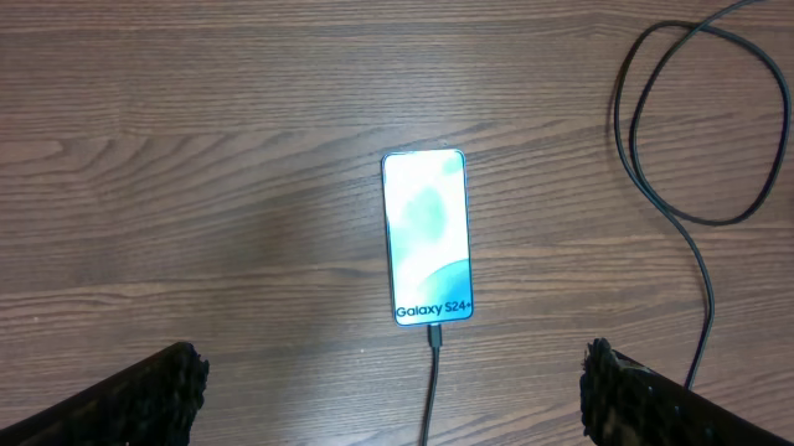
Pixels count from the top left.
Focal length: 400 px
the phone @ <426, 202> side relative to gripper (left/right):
Right
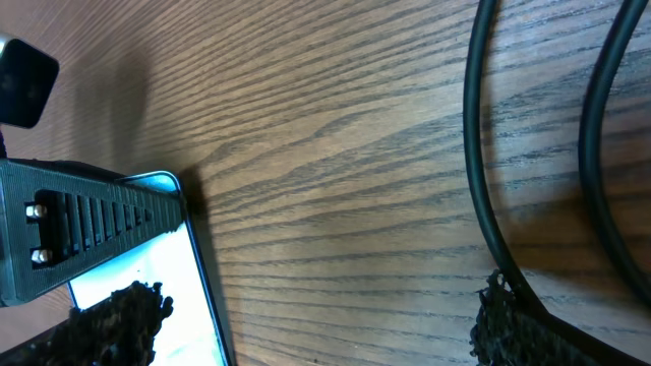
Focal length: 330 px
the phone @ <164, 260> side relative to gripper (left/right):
Left
